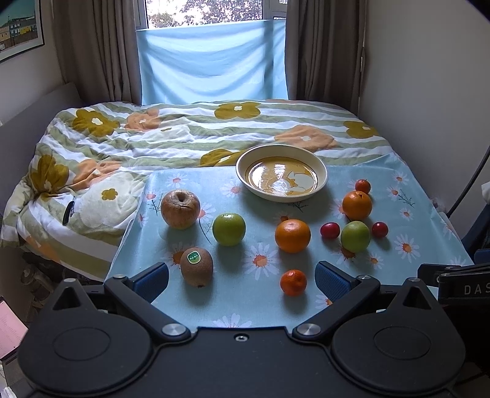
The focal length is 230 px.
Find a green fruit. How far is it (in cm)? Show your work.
Location: (228, 226)
Endpoints: (212, 229), (245, 229)
Size in pixels = 245 - 212 = 33 px
Physical size: about 5.3 cm
Distance = focal length * physical size / size in pixels = 230 * 5.3 / 33 = 36.9 cm
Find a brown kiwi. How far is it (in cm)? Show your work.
Location: (196, 260)
Endpoints: (196, 247), (196, 287)
Size in pixels = 287 - 247 = 40 px
Physical size: about 6.0 cm
Distance = focal length * physical size / size in pixels = 230 * 6.0 / 40 = 34.5 cm
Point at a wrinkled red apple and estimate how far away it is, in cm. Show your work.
Location: (181, 206)
Endpoints: (160, 205), (199, 213)
Size in pixels = sqrt((199 - 160)^2 + (213 - 205)^2) = 40 px
Physical size: about 6.9 cm
Distance = focal length * physical size / size in pixels = 230 * 6.9 / 40 = 39.7 cm
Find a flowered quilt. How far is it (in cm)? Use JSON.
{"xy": [96, 155], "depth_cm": 97.9}
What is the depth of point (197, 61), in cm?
140.6
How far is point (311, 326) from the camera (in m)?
0.063
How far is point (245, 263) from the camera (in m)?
0.359
